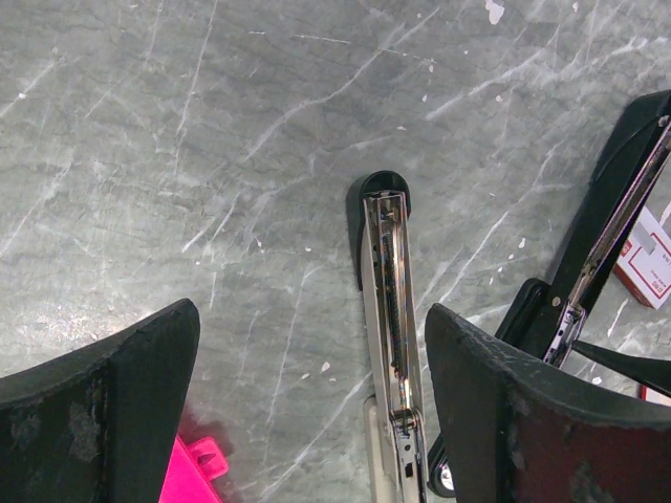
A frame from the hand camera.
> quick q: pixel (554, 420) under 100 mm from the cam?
Yep
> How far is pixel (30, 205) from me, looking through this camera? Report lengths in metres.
0.209
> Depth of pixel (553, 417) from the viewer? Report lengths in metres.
0.065
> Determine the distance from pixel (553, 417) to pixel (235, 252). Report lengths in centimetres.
19.5
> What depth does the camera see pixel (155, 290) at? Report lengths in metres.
0.232
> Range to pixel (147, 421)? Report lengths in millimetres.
106
